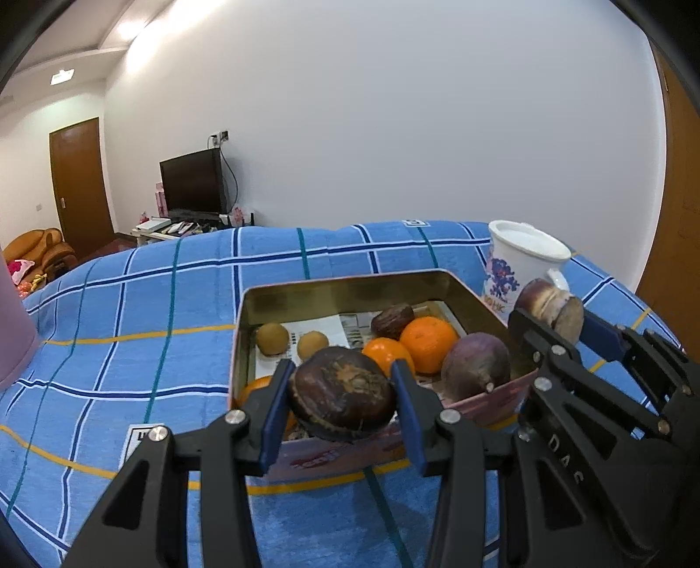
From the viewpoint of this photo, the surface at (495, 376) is 5.6 in away.
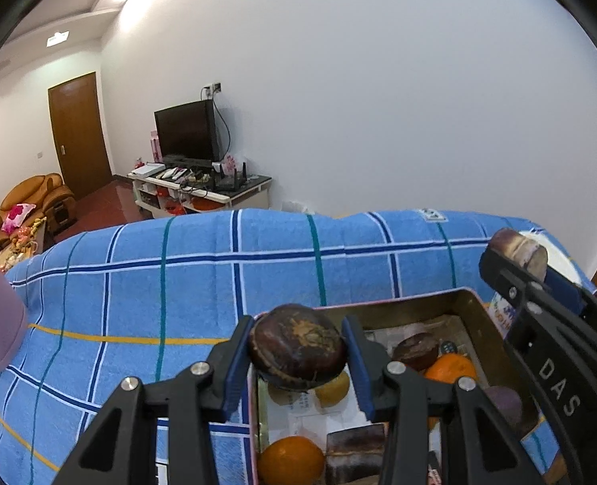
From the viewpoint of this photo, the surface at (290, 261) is 9.2 in away.
